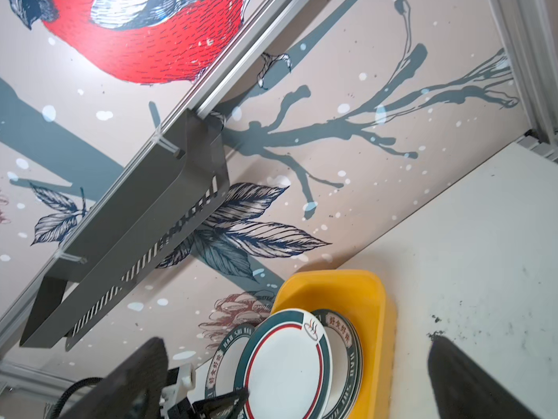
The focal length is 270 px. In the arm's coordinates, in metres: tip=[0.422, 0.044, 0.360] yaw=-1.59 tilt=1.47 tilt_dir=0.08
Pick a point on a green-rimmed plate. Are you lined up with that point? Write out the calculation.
Green-rimmed plate: at (284, 372)
Where the gripper would land if it went straight down: below the image
Gap right in the image ≈ -0.252 m
Gap up in the image ≈ 0.152 m
Image right, in the arm's axes = (cos(yaw), sin(yaw)) = (cos(-1.59), sin(-1.59)) = (-0.019, -1.000)
Image up, in the arm's axes = (-sin(yaw), cos(yaw)) = (1.000, -0.019)
Move = gap right × image right + gap up × image up = -0.252 × (-0.019, -1.000) + 0.152 × (1.000, -0.019) = (0.157, 0.249) m
Goal = tip + move = (0.422, 0.044) + (0.157, 0.249) = (0.579, 0.293) m
Distance to move = √(0.157² + 0.249²) = 0.294 m
Lined up (within 0.02 m)? 0.294 ≥ 0.02, so no
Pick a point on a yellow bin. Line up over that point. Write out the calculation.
Yellow bin: at (350, 293)
Where the gripper would land if it went straight down: below the image
Gap right in the image ≈ -0.134 m
Gap up in the image ≈ 0.259 m
Image right, in the arm's axes = (cos(yaw), sin(yaw)) = (cos(-1.59), sin(-1.59)) = (-0.019, -1.000)
Image up, in the arm's axes = (-sin(yaw), cos(yaw)) = (1.000, -0.019)
Move = gap right × image right + gap up × image up = -0.134 × (-0.019, -1.000) + 0.259 × (1.000, -0.019) = (0.262, 0.129) m
Goal = tip + move = (0.422, 0.044) + (0.262, 0.129) = (0.684, 0.173) m
Distance to move = √(0.262² + 0.129²) = 0.292 m
Lined up already (within 0.02 m)? 0.292 ≥ 0.02, so no
